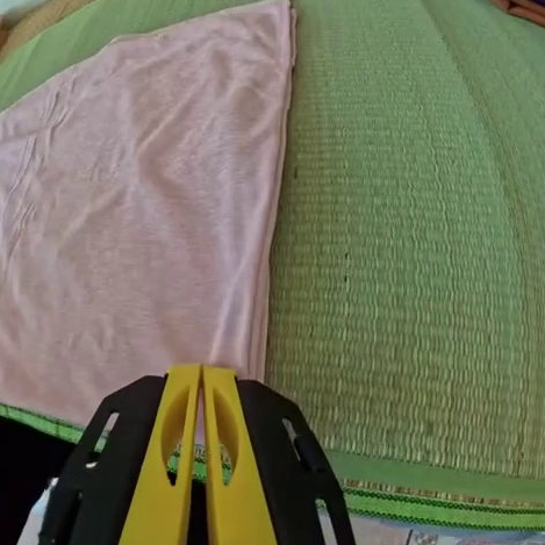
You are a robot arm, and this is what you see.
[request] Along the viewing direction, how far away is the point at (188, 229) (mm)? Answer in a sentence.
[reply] The z-distance from the camera to the point at (188, 229) is 270mm.
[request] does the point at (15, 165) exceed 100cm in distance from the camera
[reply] no
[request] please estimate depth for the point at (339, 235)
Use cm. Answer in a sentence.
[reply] From the viewpoint of this photo, the point at (339, 235) is 26.0cm away.
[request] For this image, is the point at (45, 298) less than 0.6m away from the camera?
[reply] yes
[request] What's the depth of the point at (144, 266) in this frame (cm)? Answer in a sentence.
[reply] Measured from the camera, the point at (144, 266) is 26.9cm away.
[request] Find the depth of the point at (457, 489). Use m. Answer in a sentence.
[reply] From where the picture was taken, the point at (457, 489) is about 0.166m away.
